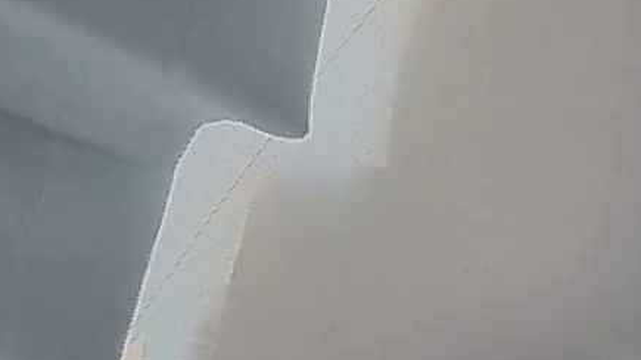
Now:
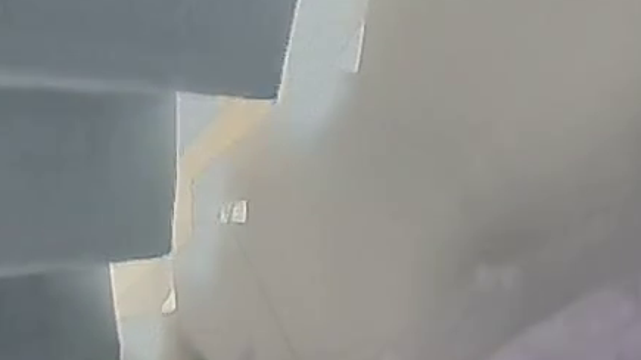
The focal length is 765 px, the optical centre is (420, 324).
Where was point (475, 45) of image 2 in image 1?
[314, 353]
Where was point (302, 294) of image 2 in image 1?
out of view
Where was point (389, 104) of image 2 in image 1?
out of view
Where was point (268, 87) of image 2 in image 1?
out of view
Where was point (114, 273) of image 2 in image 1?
out of view
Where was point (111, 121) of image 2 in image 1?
out of view
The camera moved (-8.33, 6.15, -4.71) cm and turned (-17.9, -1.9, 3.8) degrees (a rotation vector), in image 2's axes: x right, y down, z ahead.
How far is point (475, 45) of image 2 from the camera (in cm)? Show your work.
Match in image 1: (314, 353)
Lens distortion: too large to triangulate
Depth by eye ≈ 46.6 cm
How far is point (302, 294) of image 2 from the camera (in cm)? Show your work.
Match in image 1: out of view, so can't triangulate
Depth by eye ≈ 60.9 cm
